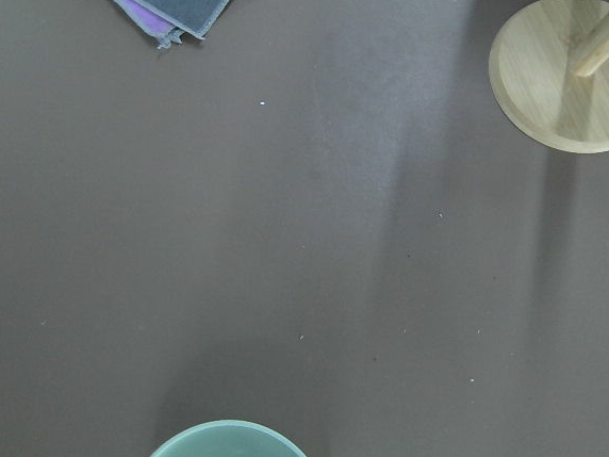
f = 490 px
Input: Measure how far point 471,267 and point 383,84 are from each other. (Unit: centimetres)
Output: 17.6 centimetres
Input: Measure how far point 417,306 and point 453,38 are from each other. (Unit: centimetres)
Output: 24.5 centimetres
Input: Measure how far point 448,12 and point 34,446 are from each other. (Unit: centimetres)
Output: 50.1 centimetres
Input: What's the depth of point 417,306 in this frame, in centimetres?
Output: 38.9 centimetres
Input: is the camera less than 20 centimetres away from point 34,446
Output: no
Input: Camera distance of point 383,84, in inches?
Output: 17.2 inches
